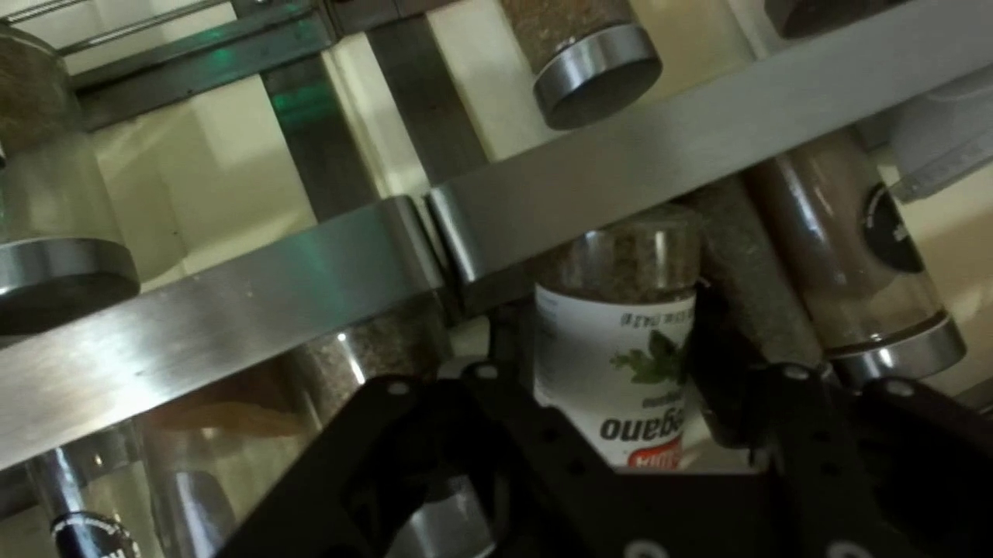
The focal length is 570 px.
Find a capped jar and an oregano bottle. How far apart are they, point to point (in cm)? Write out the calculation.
Capped jar: at (860, 256), depth ≈ 18.0 cm
Oregano bottle: at (613, 379), depth ≈ 14.6 cm
Gap in the image plane ≈ 9.1 cm
Depth gap = 18.0 − 14.6 = 3.4 cm
Total distance = √(gap in the image plane² + depth gap²) = √(9.1² + 3.4²) = 9.7 cm
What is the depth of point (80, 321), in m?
0.125
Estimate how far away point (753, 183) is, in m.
0.192
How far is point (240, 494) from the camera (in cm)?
14.9
